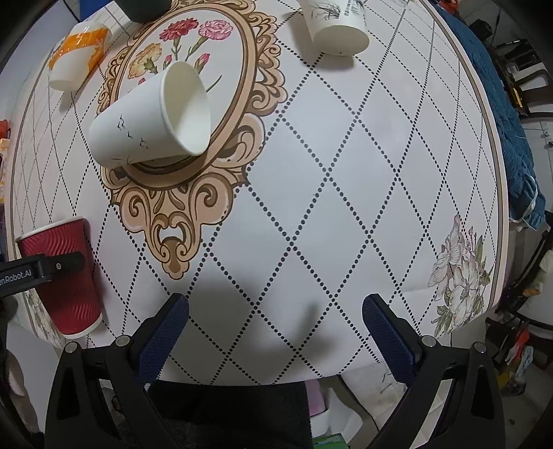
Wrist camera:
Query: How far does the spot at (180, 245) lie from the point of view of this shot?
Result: 6.7 inches
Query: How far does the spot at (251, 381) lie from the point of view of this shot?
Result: 7.3 inches
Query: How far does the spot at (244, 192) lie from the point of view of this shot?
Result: 6.6 inches
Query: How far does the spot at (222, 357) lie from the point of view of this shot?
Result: 7.2 inches
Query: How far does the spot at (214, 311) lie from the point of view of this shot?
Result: 7.0 inches
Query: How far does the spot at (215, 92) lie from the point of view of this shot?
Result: 6.2 inches
